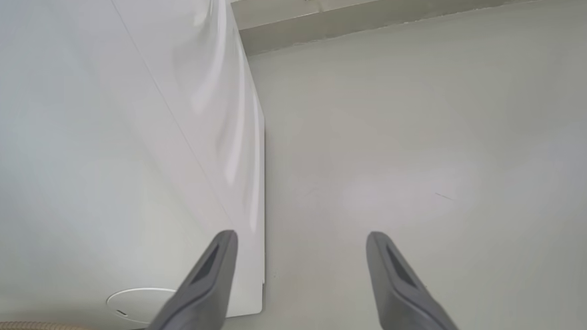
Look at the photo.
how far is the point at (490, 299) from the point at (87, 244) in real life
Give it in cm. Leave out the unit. 41.3
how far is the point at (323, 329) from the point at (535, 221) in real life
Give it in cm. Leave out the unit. 31.2
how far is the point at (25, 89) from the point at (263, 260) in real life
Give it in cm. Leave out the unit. 33.3
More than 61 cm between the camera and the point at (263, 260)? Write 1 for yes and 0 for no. 0
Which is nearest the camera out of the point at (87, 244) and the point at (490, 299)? point at (87, 244)
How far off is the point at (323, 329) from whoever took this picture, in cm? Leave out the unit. 37.1
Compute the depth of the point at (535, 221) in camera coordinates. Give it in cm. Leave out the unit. 42.1
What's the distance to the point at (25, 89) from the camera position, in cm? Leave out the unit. 15.8
